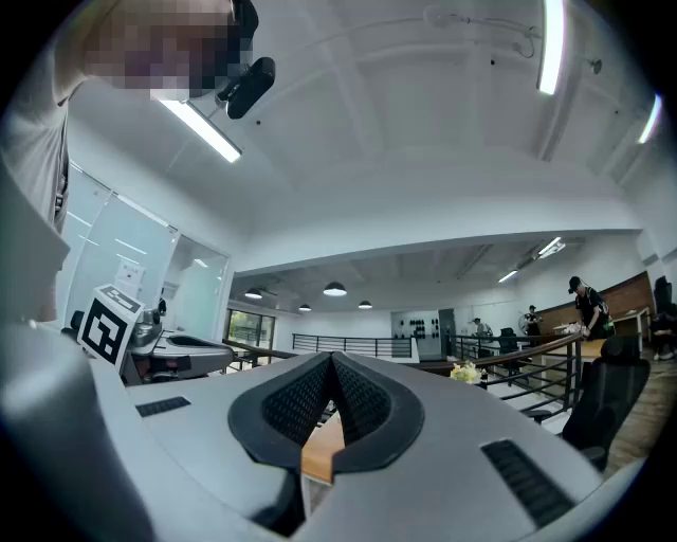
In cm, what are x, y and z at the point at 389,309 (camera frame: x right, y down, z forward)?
(231.8, 160.4, 648.9)

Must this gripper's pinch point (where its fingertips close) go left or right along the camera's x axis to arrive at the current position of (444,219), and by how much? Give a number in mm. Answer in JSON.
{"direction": "right", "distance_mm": 1271}

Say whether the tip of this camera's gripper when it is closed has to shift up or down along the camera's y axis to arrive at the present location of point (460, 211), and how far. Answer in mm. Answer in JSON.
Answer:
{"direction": "up", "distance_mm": 767}

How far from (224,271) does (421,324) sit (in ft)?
23.755

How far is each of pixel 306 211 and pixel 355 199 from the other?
846 mm

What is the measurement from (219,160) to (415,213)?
10.200ft

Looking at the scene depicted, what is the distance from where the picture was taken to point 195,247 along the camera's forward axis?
213.4cm

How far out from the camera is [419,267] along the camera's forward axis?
522.7cm

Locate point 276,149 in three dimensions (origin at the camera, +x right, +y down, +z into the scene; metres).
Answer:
(-0.905, -1.897, 2.063)

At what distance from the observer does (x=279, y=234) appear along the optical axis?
2.592m

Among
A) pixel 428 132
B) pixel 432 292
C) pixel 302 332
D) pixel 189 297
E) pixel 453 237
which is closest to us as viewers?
pixel 453 237

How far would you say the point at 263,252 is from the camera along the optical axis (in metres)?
2.576

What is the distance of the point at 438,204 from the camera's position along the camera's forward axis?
5.526ft

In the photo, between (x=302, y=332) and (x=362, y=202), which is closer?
(x=362, y=202)

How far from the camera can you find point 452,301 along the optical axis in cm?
556.5

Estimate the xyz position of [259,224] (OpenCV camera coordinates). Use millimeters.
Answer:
(-1503, -936, 2973)

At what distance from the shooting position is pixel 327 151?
7.113ft

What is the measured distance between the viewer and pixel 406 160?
2150 mm

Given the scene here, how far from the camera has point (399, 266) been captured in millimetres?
5280

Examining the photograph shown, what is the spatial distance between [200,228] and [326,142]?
2.438 meters

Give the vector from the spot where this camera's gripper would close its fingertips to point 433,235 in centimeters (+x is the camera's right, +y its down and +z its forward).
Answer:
(108.7, -45.1, 147.6)

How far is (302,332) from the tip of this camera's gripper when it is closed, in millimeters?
8550

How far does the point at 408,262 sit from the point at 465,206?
353.2 centimetres

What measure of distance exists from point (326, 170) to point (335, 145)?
1.627ft

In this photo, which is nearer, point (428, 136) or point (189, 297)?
point (428, 136)

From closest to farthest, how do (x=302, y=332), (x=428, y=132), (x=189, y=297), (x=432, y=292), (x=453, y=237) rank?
(x=453, y=237), (x=428, y=132), (x=189, y=297), (x=432, y=292), (x=302, y=332)

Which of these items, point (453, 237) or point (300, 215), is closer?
point (453, 237)
